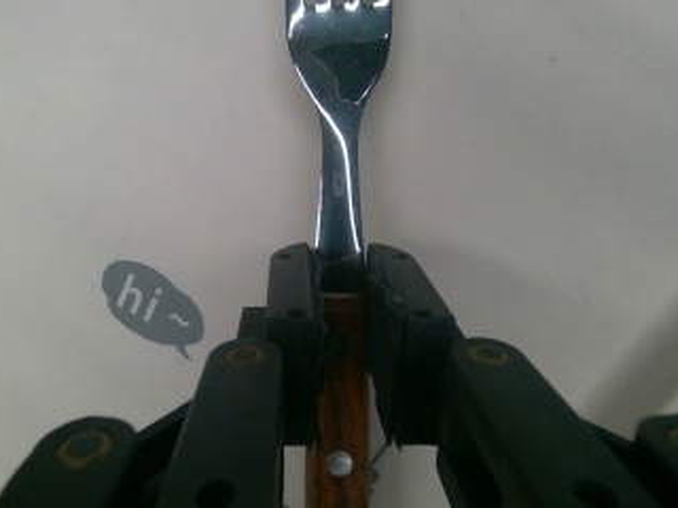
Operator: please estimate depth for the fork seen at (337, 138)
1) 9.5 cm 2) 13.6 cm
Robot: 1
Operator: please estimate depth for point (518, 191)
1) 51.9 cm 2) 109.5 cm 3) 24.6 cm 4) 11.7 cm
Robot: 4
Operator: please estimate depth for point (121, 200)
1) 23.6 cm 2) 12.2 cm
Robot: 2
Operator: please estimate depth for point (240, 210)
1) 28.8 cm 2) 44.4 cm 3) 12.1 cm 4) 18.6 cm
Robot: 3
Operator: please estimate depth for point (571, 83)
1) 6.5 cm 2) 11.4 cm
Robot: 2
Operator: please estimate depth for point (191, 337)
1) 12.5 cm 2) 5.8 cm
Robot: 1
